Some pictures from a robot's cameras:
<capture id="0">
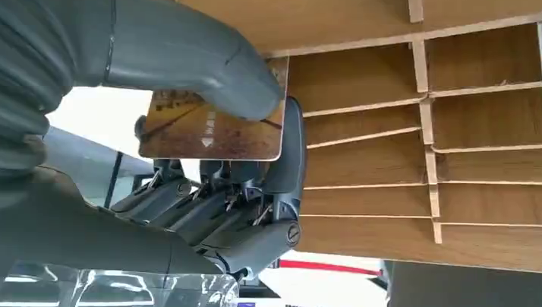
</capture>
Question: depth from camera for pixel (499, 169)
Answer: Around 0.141 meters

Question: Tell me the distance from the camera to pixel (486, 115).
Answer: Around 0.133 meters

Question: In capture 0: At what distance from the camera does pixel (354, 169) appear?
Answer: Around 0.180 meters

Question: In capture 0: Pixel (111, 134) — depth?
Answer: Around 0.462 meters

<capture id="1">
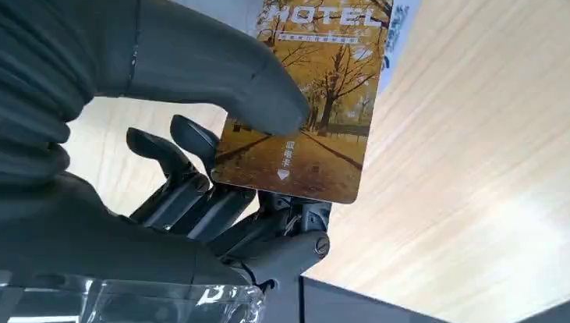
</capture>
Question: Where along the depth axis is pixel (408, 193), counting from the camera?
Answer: Around 0.297 meters

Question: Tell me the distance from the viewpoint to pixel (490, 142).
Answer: Around 0.258 meters

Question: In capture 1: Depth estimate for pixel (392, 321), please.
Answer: Around 2.213 meters

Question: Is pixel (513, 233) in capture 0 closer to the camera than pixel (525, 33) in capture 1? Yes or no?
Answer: Yes

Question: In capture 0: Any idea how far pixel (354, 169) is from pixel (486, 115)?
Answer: Around 0.068 meters

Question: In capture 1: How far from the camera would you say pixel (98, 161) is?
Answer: Around 0.291 meters

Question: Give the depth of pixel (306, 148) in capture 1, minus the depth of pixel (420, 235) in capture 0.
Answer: -0.066 meters

